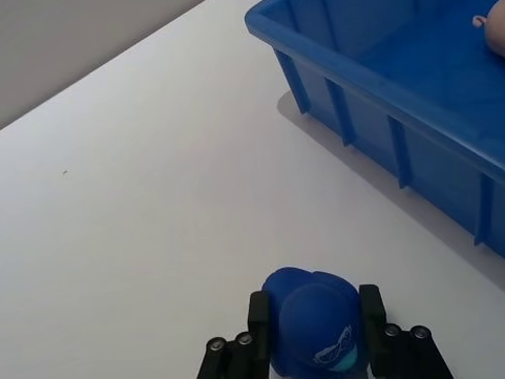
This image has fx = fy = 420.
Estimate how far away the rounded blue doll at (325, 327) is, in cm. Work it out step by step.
Actual size ≈ 3.5 cm
Edge pixels: (272, 334), (362, 323)
Size in pixels = sqrt((362 - 272)^2 + (334 - 323)^2) = 91 px
Depth = focal length * actual size / size in pixels = 420 * 3.5 / 91 = 16.2 cm
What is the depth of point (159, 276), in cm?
22.6
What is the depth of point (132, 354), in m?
0.200
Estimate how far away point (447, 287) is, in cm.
17.4
